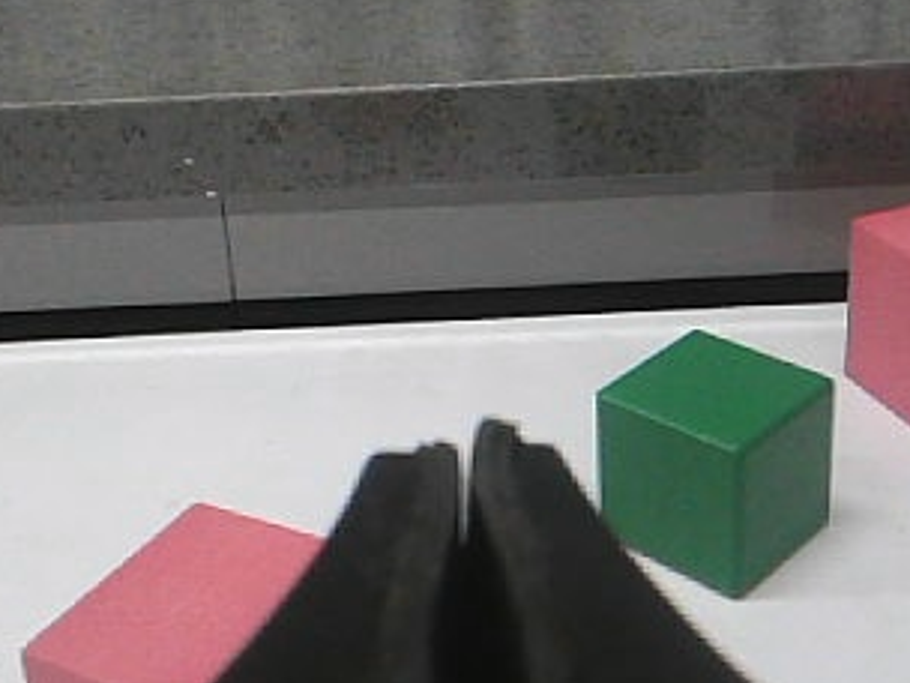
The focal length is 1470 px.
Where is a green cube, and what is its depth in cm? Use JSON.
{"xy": [713, 432], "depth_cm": 39.4}
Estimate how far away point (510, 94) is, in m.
0.523
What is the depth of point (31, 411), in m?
0.520
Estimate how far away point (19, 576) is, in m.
0.436
